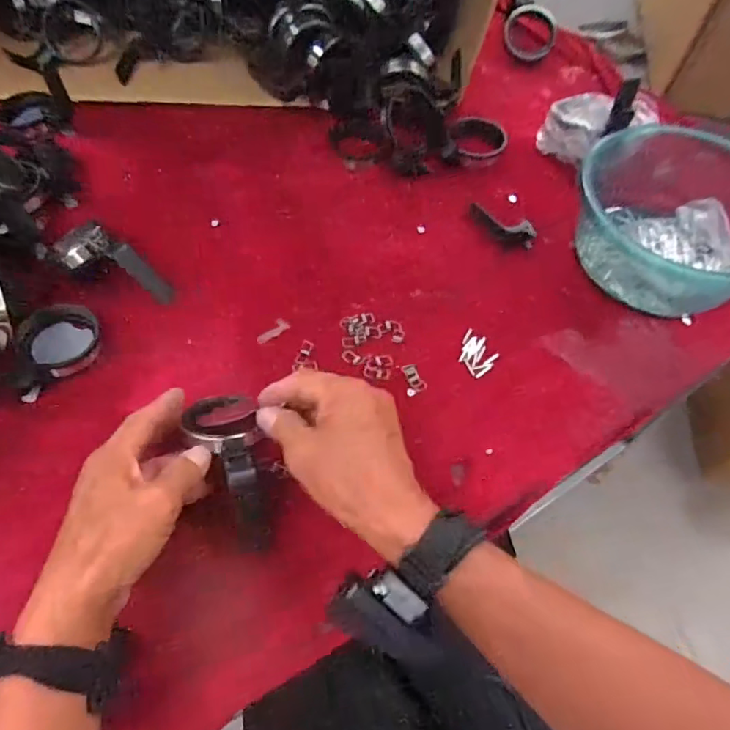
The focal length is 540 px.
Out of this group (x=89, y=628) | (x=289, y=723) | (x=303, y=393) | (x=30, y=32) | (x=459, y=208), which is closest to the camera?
(x=89, y=628)

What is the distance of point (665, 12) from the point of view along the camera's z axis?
0.705 meters

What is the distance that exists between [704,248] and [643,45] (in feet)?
1.204

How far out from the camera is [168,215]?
58.0cm

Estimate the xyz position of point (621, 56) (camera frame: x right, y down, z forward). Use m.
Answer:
(0.349, -0.420, 0.754)

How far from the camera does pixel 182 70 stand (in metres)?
0.697

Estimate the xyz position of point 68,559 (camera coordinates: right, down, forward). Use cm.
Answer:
(-16.3, 10.7, 29.0)

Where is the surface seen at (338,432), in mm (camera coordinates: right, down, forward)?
(-17, 43, 342)

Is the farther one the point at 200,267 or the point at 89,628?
the point at 200,267

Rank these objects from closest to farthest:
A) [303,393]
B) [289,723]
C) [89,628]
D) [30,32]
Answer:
[89,628] < [303,393] < [289,723] < [30,32]

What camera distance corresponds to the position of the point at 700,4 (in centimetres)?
63.8

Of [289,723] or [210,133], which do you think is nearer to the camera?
[289,723]

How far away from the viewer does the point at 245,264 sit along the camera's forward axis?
558 millimetres

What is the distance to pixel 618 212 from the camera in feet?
1.976

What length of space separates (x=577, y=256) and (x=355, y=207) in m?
0.242

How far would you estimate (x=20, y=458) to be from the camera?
17.05 inches

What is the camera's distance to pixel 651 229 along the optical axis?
0.561 meters

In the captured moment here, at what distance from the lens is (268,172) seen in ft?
2.042

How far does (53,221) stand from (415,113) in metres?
0.410

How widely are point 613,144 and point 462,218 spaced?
16.3 centimetres

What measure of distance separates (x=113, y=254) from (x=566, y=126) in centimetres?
50.5

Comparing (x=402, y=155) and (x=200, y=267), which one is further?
(x=402, y=155)
